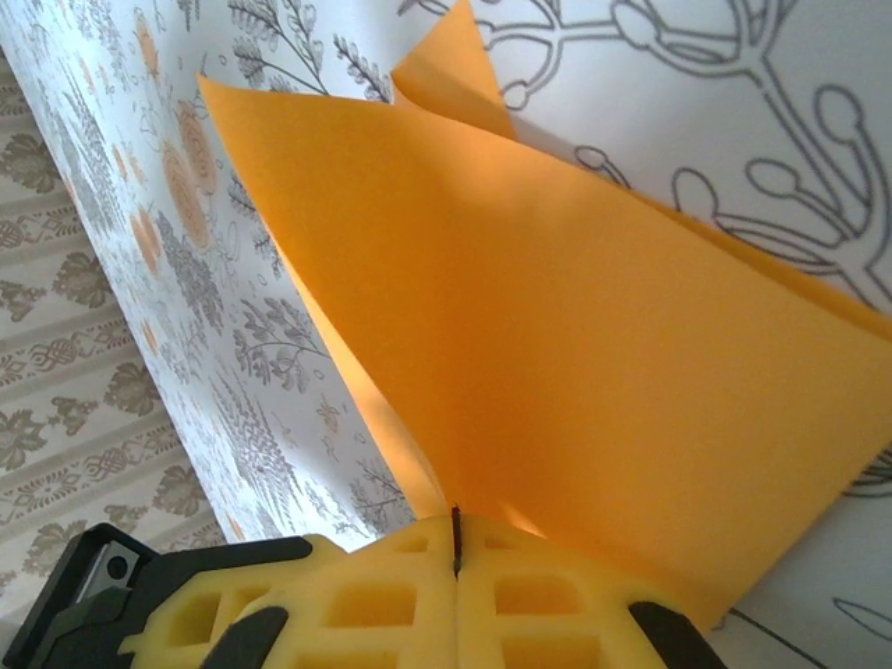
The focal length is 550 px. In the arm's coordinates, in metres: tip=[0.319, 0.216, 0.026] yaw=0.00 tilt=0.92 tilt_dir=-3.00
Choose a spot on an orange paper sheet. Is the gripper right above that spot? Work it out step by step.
Orange paper sheet: at (577, 365)
Where the gripper would land: (521, 498)
Offset right in the image ≈ 0.012 m
Offset up in the image ≈ 0.039 m
Image right, in the arm's axes = (cos(yaw), sin(yaw)) = (cos(0.00), sin(0.00)) = (1.000, 0.000)
Image up, in the arm's axes = (-sin(yaw), cos(yaw)) = (0.000, 1.000)
Move = offset right * image right + offset up * image up = 0.012 * (1.000, 0.000) + 0.039 * (0.000, 1.000) = (0.012, 0.039) m
New position = tip + move = (0.319, 0.216) + (0.012, 0.039) = (0.331, 0.255) m
Distance to move = sqrt(0.012^2 + 0.039^2) = 0.041 m
Lined up (within 0.02 m)? 0.041 >= 0.02, so no
